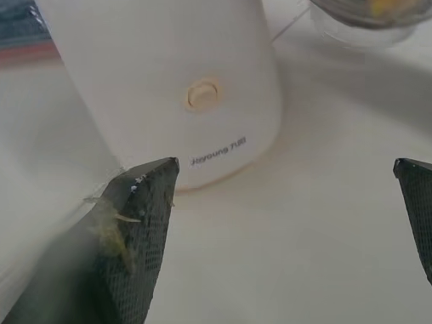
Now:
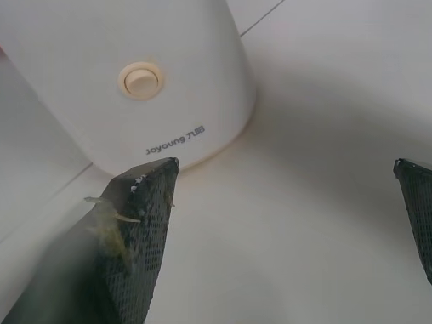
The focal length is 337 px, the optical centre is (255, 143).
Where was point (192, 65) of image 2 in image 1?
[246, 81]
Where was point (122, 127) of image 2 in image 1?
[174, 138]
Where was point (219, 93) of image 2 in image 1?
[261, 107]
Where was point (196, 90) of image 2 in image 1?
[245, 105]
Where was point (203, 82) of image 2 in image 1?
[252, 97]
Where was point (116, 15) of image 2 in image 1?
[194, 36]
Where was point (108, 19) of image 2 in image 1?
[187, 40]
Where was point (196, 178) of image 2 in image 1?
[234, 186]
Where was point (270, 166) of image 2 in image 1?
[302, 175]
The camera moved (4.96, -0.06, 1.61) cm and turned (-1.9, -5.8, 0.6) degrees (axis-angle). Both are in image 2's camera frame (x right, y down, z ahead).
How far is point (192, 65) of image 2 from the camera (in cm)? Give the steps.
Same point in image 1: (246, 81)
Lens distortion: small
Corrected for the turn = (246, 81) rotated by (1.9, 5.8, -0.6) degrees = (280, 69)
Shift in x = 280 − 192 = 88 px
Pixels from centre = 280 − 255 = 25 px
Depth = (focal length × move right − pixels from centre × move ahead) / shift = (337 × 4.96 − 25 × 1.61) / 88 = (1671.52 − 40.25) / 88 = 1631.27 / 88 = 18.5 cm
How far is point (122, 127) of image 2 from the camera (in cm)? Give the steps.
Same point in image 1: (174, 138)
Lens distortion: small
Corrected for the turn = (174, 138) rotated by (1.9, 5.8, -0.6) degrees = (209, 128)
Shift in x = 209 − 122 = 87 px
Pixels from centre = 209 − 255 = -46 px
Depth = (focal length × move right − pixels from centre × move ahead) / shift = (337 × 4.96 − (-46) × 1.61) / 87 = (1671.52 − (-74.06)) / 87 = 1745.58 / 87 = 20.1 cm
